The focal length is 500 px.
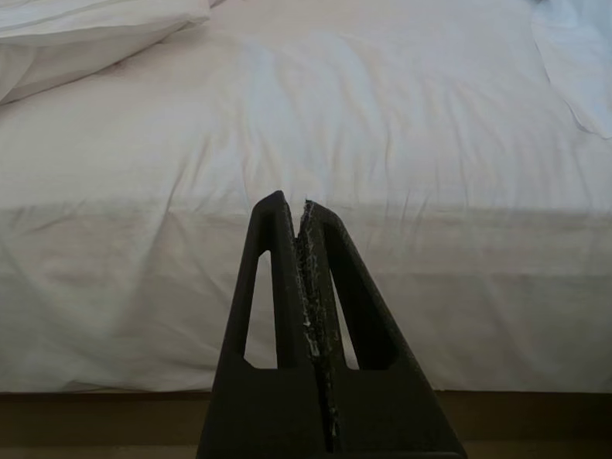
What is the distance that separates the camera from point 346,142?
1.363 feet

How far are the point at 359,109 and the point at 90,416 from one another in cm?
62.9

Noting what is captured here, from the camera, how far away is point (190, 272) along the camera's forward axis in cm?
40.7

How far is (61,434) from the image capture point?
2.405 ft

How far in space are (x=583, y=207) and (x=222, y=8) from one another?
1.508ft

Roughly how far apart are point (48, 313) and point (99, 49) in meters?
0.254

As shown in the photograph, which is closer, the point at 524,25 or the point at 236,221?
the point at 236,221

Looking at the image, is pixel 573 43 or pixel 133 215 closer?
pixel 133 215

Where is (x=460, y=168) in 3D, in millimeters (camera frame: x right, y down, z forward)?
(121, -48, 407)

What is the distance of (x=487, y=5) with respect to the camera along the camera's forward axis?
1.977 feet

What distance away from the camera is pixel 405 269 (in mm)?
419

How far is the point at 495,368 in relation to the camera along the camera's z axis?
1.635 feet

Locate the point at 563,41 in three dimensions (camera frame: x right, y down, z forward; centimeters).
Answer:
(25.6, -18.8, 52.2)

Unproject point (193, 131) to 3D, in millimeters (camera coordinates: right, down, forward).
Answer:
(-98, -84, 422)

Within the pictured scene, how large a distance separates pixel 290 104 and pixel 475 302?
237 millimetres

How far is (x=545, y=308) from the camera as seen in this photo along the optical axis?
0.450 metres

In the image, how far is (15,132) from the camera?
40.9 cm

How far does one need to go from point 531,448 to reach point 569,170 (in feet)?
1.766

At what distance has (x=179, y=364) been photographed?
18.17 inches

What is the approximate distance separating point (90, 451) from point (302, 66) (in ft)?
2.131
